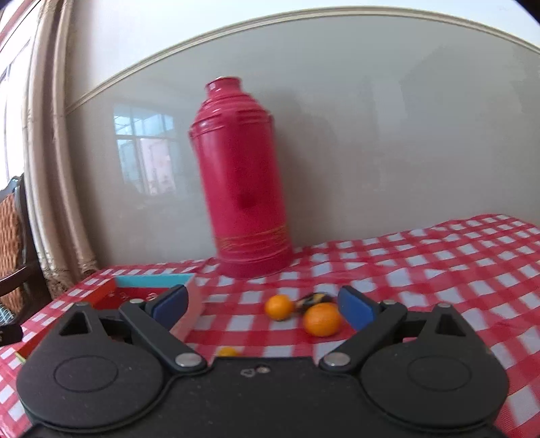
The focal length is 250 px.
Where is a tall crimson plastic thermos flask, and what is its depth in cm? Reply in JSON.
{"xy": [231, 137], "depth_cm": 37.0}
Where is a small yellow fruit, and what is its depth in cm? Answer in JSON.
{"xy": [231, 350], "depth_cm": 23.7}
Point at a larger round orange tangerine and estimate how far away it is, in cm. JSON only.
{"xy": [321, 320], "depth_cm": 24.4}
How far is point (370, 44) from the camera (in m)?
0.426
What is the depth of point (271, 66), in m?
0.483
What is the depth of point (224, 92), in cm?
39.9
